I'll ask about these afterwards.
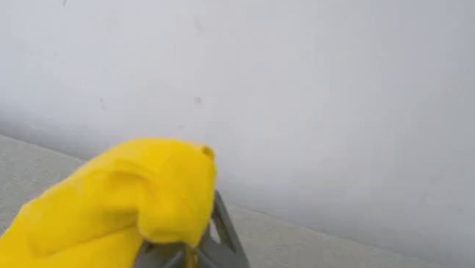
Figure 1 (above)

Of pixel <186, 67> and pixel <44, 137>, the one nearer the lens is pixel <186, 67>.
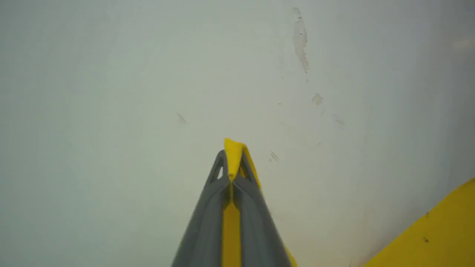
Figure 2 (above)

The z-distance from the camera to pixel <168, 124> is 0.203 m.
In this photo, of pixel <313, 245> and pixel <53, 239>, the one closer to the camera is pixel <53, 239>.
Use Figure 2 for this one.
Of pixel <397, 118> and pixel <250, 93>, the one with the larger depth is pixel <397, 118>.
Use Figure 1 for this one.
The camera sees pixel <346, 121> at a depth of 0.375 m.
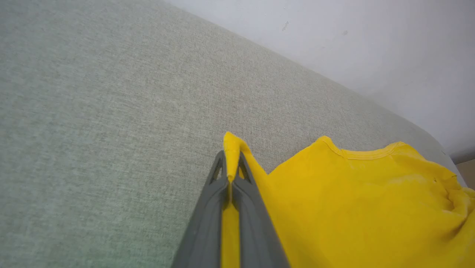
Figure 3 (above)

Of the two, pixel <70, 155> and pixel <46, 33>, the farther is pixel <46, 33>.
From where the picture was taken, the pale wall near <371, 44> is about 0.403 m away.
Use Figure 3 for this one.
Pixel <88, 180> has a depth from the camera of 0.100 m.
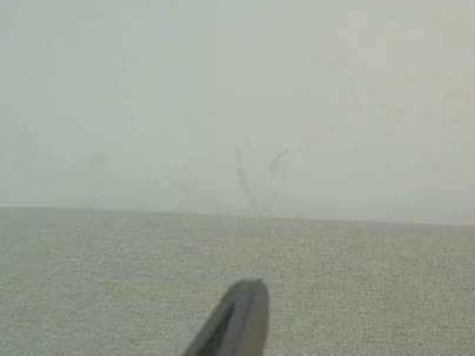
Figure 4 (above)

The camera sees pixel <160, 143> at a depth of 0.604 m.
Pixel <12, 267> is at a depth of 0.405 m.
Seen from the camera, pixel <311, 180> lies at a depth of 0.584 m.
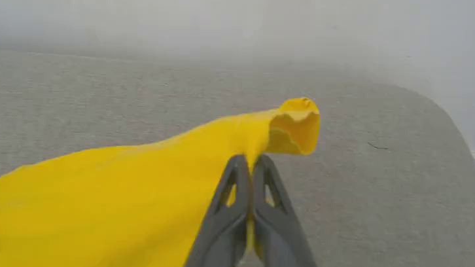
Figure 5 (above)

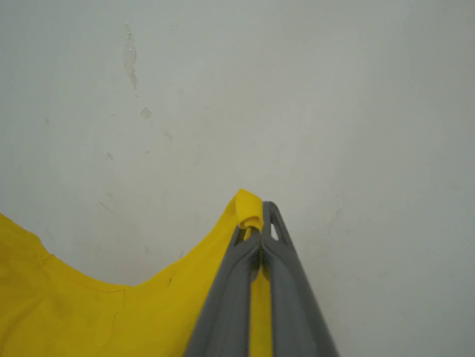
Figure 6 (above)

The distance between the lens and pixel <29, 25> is 0.390 m.
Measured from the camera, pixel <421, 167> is 0.338 m away.
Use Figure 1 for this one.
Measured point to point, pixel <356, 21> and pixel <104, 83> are 0.272 m apart.
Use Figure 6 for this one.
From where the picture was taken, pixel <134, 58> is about 0.379 m away.
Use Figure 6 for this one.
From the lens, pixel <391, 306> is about 0.395 m away.
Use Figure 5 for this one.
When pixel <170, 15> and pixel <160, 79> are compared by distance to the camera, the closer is pixel <160, 79>.
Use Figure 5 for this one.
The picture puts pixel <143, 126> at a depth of 0.290 m.
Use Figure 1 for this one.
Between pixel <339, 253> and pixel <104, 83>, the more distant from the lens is pixel <104, 83>.
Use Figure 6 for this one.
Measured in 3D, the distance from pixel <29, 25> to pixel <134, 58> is 0.176 m.
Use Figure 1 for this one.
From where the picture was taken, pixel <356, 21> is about 0.308 m away.
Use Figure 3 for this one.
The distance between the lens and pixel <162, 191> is 0.112 m.
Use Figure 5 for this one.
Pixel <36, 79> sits 0.318 m from the camera.
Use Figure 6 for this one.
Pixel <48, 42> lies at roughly 0.392 m from the camera.
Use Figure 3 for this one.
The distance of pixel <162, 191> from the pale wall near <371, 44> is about 0.513 m.
